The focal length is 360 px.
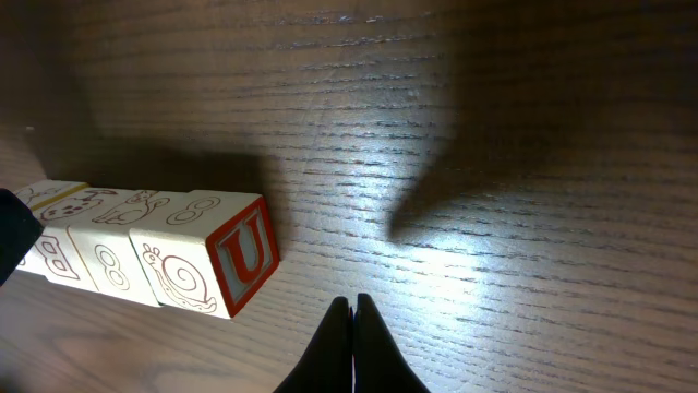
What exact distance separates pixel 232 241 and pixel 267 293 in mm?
43

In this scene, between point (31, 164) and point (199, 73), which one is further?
point (31, 164)

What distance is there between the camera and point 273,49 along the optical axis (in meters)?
0.10

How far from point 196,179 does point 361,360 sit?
92 millimetres

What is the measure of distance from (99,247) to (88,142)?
0.05 meters

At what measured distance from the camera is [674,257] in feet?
0.27

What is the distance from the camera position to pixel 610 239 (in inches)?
3.35

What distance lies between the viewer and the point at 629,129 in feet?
0.24

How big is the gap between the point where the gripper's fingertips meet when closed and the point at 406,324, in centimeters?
3.6

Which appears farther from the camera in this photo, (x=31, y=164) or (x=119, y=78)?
(x=31, y=164)

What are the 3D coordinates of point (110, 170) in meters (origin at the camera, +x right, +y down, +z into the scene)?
(-0.096, -0.010, 0.143)

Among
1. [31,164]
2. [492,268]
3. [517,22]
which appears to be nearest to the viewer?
[517,22]

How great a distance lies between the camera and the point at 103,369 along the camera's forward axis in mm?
245

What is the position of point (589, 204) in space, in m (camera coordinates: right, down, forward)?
(0.058, 0.002, 0.083)

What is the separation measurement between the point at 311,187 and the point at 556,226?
6.8 cm

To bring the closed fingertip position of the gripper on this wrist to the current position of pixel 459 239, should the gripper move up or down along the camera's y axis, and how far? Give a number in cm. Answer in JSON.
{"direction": "up", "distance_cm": 2.2}

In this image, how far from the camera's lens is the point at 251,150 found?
112 millimetres

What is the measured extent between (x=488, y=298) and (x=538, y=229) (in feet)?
0.09

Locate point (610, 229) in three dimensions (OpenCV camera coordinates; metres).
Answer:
(0.064, 0.008, 0.084)

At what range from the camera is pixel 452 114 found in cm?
8.5

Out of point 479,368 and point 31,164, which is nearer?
point 479,368

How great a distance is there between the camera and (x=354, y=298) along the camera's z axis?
0.12 metres

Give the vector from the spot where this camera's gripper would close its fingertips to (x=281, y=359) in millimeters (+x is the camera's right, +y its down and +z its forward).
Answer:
(-29, 39, 64)

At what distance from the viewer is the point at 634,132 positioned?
0.242ft

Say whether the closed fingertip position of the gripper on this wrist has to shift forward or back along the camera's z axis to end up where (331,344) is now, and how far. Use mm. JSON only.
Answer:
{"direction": "back", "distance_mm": 28}

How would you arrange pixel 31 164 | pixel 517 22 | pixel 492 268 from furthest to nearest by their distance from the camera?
pixel 31 164 > pixel 492 268 > pixel 517 22

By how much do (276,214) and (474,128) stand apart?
6.9 centimetres
